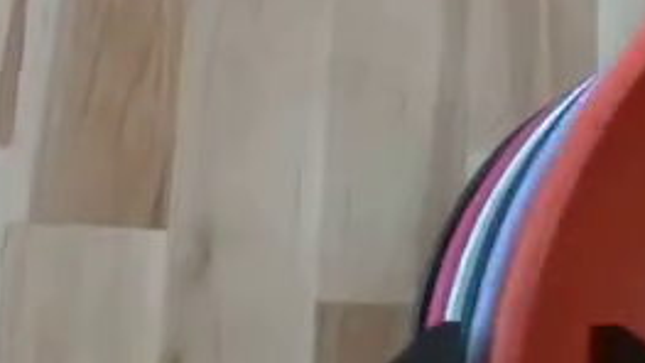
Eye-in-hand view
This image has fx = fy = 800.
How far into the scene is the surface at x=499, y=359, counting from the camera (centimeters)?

It's about 8.6 cm away.

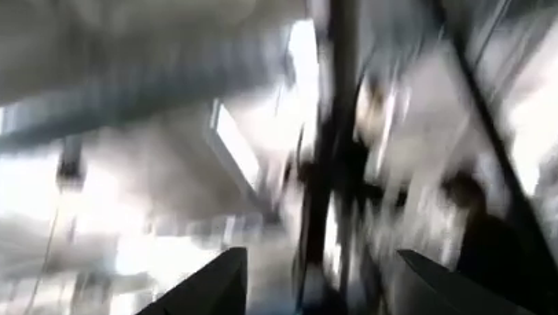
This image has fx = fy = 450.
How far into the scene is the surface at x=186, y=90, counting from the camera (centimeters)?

It's about 249.1 cm away.

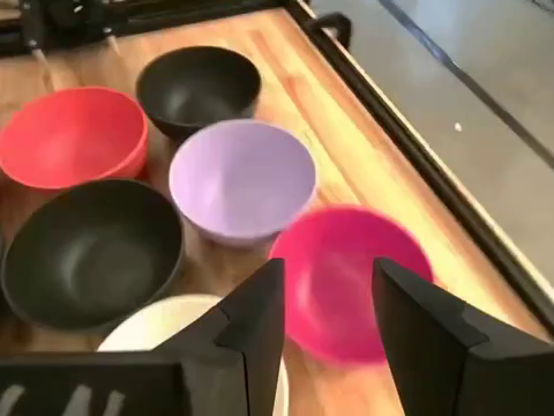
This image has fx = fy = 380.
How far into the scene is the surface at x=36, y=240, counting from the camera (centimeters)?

It's about 35.5 cm away.

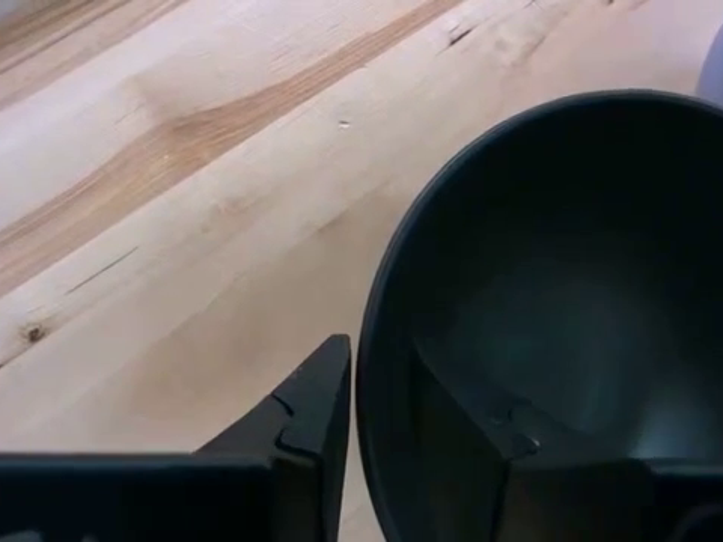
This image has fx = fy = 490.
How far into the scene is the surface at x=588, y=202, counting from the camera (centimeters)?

It's about 14.1 cm away.

